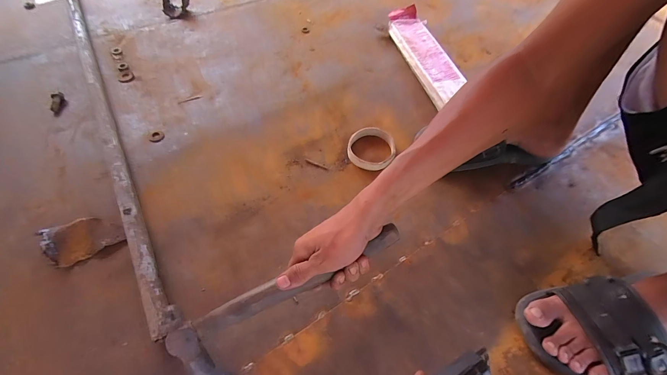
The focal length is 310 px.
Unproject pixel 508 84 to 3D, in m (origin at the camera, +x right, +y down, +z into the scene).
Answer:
(0.182, -0.107, 0.318)

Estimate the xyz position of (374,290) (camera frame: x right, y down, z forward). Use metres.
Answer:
(0.058, 0.144, 0.430)

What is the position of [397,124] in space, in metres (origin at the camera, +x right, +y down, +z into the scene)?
(0.129, -0.127, 0.619)

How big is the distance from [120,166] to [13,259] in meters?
0.18

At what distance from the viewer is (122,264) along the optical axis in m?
0.43

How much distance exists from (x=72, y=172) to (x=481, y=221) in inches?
26.54

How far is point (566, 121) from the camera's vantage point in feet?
1.58

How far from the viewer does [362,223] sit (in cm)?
32.9

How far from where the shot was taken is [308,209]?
20.03 inches

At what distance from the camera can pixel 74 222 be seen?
0.45m

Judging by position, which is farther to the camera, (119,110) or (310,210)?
(119,110)

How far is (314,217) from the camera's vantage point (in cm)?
50.1

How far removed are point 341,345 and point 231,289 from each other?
0.550ft

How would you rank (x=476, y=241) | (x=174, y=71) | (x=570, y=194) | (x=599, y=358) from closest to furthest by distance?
(x=599, y=358) < (x=476, y=241) < (x=570, y=194) < (x=174, y=71)

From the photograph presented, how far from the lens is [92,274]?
1.374 feet

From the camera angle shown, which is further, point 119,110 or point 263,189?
point 119,110

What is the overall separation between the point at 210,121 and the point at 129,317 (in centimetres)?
35.2

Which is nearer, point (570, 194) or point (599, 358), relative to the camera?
point (599, 358)

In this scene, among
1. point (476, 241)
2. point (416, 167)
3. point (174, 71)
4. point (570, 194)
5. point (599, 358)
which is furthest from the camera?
point (174, 71)

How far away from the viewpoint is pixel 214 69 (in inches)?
26.09

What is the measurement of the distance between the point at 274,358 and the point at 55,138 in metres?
0.54

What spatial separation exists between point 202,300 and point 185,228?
117 millimetres

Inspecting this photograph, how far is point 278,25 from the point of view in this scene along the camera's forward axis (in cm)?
76.3
